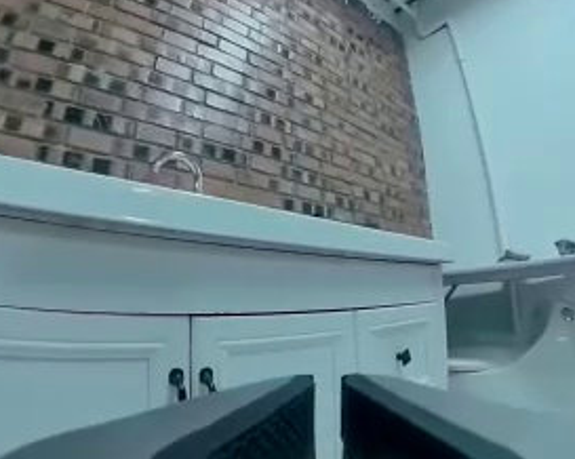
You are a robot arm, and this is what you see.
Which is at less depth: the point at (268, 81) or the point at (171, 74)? the point at (171, 74)
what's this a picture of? a low view of white cabinets under a pale countertop with a curved metal faucet, in front of a brick-patterned wall.
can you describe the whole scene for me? a white cabinet with dark knobs sits below a light countertop, and a curved faucet rises near the back of it. the wall behind is covered in brown and tan brick-like tiles with some darker ones mixed in. smooth white fixtures are partly visible on the right, and two dark gripper fingers poke in at the bottom.
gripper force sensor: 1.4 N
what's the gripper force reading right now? 1.4 N
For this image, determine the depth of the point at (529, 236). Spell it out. forty-nine inches
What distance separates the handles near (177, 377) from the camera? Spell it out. fourteen inches
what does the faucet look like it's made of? it looks like shiny metal.
